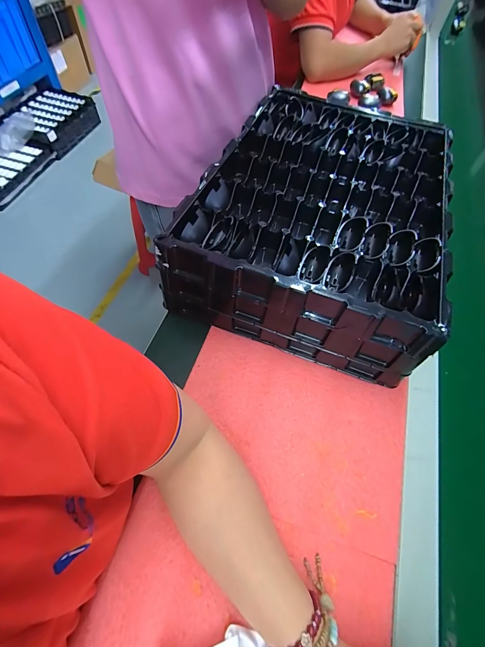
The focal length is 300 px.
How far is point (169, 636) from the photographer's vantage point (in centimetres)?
26.2

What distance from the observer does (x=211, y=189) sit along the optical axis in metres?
0.394

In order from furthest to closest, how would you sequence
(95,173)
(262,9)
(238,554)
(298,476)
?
(95,173), (262,9), (298,476), (238,554)

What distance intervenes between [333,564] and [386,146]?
585 millimetres

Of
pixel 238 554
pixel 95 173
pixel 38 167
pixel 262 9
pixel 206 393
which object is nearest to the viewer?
pixel 238 554

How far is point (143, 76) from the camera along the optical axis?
446 mm

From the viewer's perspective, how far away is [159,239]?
1.130ft

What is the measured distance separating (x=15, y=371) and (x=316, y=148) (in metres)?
0.533

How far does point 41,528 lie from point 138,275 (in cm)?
131.4

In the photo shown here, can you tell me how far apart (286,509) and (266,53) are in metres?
0.677

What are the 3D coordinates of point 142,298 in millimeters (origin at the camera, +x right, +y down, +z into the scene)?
(-466, -116, 1383)

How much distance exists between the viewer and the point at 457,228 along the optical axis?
1542 mm

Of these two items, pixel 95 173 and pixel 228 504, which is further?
pixel 95 173

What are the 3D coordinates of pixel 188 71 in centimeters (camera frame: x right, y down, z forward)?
(-8.0, -37.3, 44.1)

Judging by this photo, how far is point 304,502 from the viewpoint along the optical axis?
31.5cm

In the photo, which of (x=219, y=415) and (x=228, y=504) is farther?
(x=219, y=415)

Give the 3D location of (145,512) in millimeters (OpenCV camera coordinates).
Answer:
(-99, 193, 304)

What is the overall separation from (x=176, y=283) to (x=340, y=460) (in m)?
0.289

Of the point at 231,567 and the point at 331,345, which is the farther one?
the point at 331,345

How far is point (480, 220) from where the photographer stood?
57.95 inches

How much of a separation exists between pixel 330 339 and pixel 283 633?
10.30 inches

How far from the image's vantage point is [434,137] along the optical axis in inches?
20.48

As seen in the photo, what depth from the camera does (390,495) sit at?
1.056 feet
